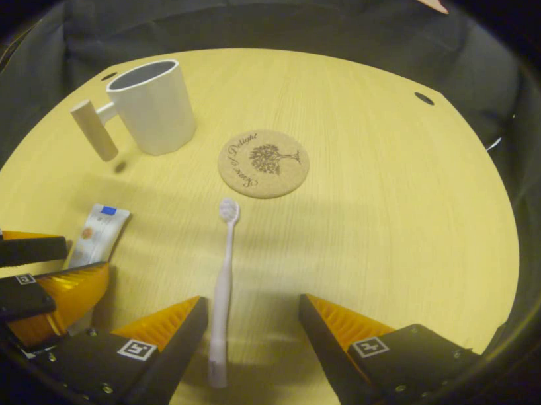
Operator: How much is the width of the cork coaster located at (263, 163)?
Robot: 9.3 centimeters
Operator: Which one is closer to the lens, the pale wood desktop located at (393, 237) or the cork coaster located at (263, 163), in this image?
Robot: The pale wood desktop
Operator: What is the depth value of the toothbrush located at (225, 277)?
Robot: 16.4 centimeters
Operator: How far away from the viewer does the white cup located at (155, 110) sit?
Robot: 16.7 centimeters
